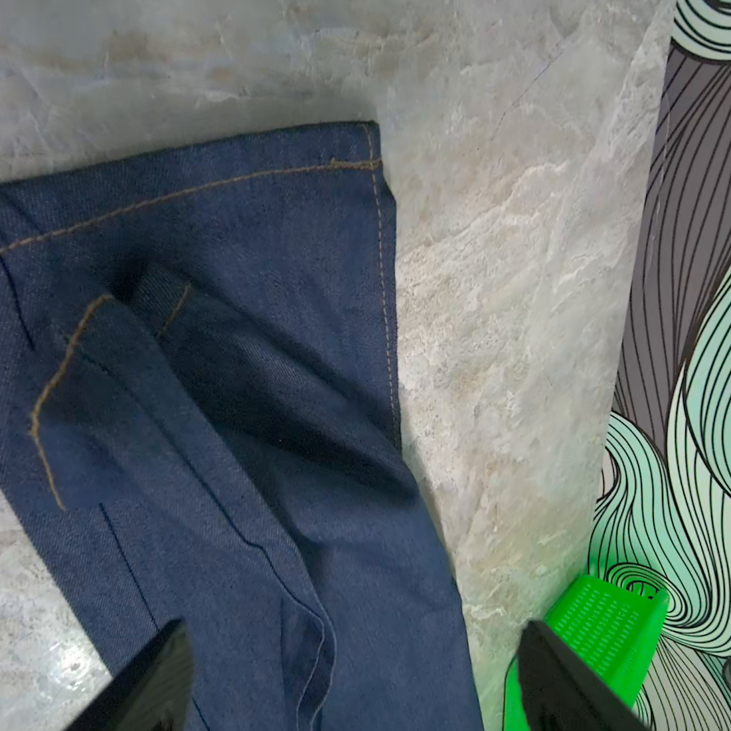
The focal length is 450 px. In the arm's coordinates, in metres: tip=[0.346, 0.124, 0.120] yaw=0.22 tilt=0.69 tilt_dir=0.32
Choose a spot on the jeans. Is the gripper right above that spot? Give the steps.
Jeans: pixel (158, 303)
Where the gripper would land: (218, 491)
Gap right in the picture ≈ 0.002 m
Gap up in the picture ≈ 0.049 m
Picture right, in the arm's axes = (cos(yaw), sin(yaw)) = (cos(0.22), sin(0.22)) = (0.976, 0.218)
Picture up, in the arm's axes = (-sin(yaw), cos(yaw)) = (-0.218, 0.976)
Move = gap right × picture right + gap up × picture up = 0.002 × (0.976, 0.218) + 0.049 × (-0.218, 0.976) = (-0.009, 0.048) m
New position = tip + move = (0.346, 0.124) + (-0.009, 0.048) = (0.337, 0.172) m
Distance to move = √((-0.009)² + 0.048²) = 0.049 m
Lined up (within 0.02 m)? 0.049 ≥ 0.02, so no
